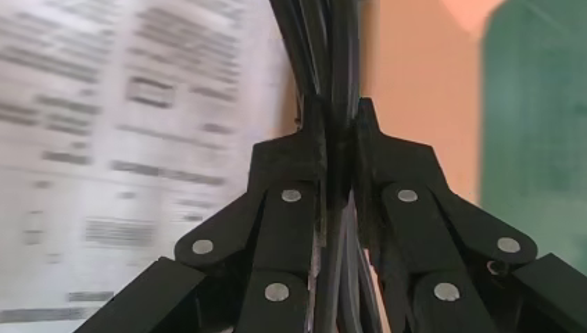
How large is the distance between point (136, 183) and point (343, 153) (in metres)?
0.116

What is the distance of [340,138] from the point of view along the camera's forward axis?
135 mm

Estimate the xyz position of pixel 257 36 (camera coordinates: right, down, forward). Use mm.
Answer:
(-16, -58, 264)

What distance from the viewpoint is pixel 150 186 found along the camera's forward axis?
23.2cm

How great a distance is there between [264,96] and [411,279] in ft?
0.608

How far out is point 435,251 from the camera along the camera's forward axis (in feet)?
0.320

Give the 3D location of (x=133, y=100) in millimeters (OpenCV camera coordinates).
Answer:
(-59, -25, 226)

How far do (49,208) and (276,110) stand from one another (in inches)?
4.26

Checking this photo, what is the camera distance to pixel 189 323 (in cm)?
9.5

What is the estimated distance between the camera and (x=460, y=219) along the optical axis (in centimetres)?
10.6

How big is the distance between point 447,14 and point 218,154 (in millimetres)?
177

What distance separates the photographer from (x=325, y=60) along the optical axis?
0.435ft

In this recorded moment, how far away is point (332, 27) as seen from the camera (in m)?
0.131

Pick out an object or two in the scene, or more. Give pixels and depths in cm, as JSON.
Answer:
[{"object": "sheet", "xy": [89, 106], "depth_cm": 21.4}]

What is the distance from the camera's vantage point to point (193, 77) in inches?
9.56
